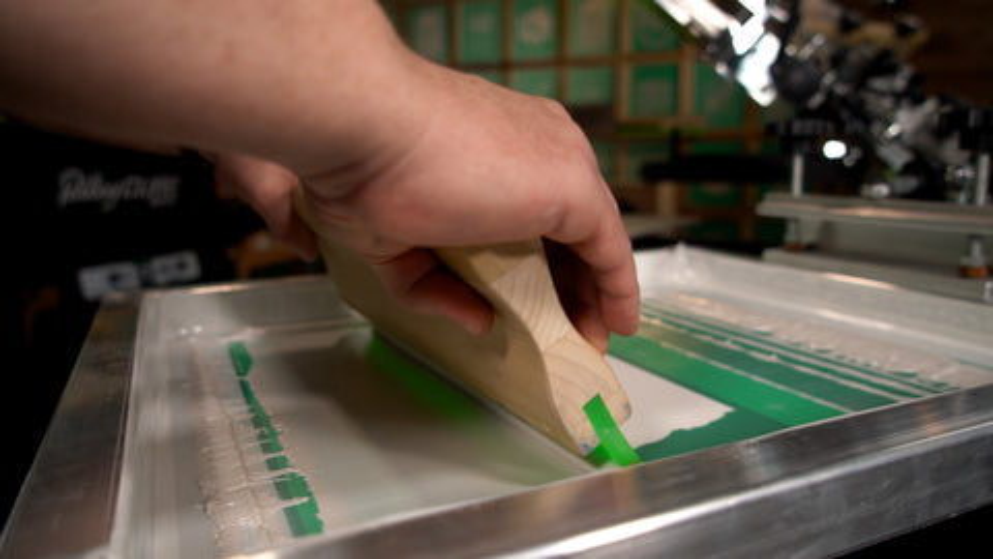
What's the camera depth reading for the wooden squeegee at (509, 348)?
44.9 centimeters.
